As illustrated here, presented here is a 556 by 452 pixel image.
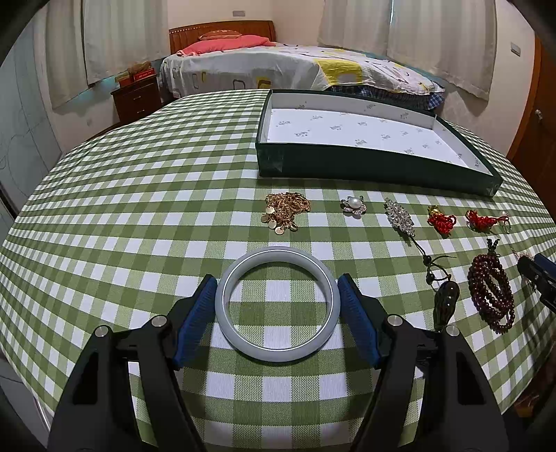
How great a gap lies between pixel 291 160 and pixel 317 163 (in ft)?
0.078

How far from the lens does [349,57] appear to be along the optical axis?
870mm

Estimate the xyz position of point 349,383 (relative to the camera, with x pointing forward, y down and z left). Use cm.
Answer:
(8.4, 8.2, -3.7)

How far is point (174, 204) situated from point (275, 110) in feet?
0.782

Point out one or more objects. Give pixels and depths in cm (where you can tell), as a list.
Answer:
- pale bangle (277, 303)
- gold chain (286, 211)
- green checked tablecloth (139, 216): 16.2 cm
- green box (375, 167): 17.9 cm

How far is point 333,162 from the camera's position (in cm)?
18.0

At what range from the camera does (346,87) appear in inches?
21.95

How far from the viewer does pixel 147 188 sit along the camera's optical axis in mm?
187

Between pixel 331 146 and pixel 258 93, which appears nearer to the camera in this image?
pixel 331 146

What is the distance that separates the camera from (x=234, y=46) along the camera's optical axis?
1469 millimetres

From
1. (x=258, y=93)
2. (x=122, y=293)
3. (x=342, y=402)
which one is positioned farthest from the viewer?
(x=258, y=93)

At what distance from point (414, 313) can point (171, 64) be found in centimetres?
216.7

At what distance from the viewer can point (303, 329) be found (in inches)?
4.19

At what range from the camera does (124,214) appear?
0.164 metres

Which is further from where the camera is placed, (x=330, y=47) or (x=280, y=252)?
(x=330, y=47)

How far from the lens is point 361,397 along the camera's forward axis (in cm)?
7.8

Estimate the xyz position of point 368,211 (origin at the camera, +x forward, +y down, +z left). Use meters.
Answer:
(0.166, -0.011, -0.075)

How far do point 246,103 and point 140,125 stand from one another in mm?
217
